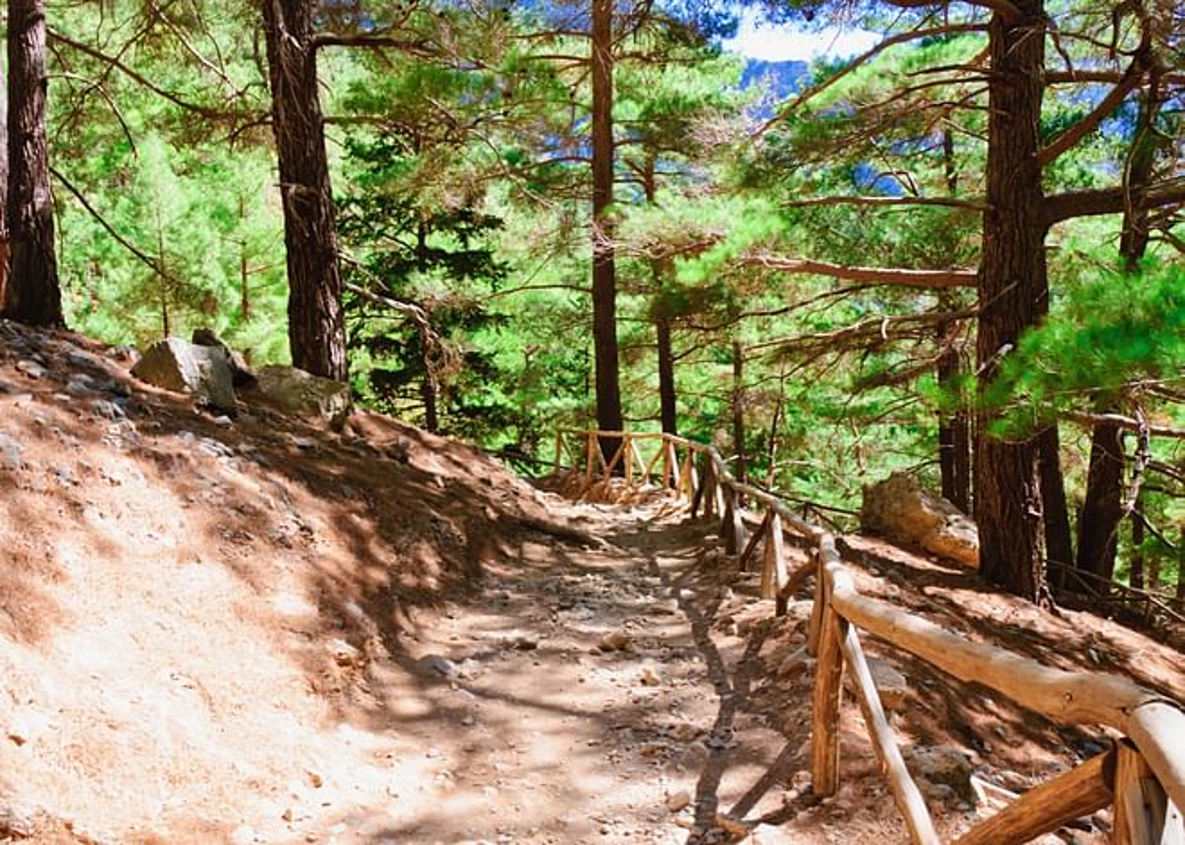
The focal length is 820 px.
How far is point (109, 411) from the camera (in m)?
5.316
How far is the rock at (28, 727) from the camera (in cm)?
295.7
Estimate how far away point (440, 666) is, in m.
4.918
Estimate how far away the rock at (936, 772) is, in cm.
329.9
